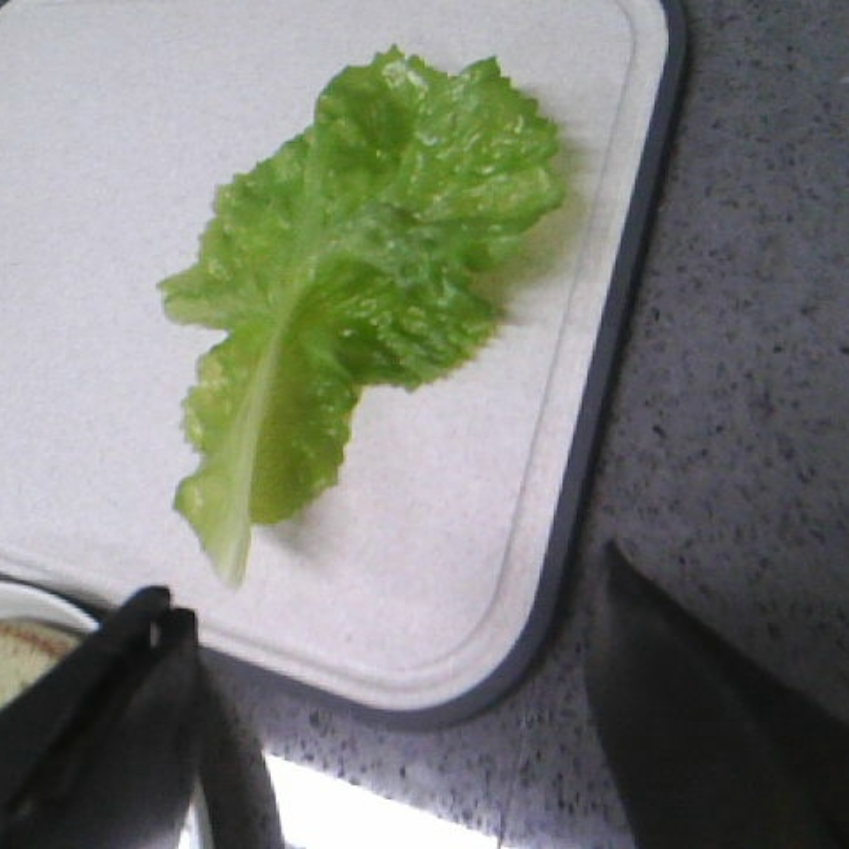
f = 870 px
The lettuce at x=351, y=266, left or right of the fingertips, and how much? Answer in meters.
Left 0.010m.
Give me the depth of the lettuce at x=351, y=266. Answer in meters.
0.254m.
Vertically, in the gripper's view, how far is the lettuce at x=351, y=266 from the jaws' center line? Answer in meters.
Up 0.020m.
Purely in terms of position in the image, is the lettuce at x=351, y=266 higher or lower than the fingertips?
Higher.
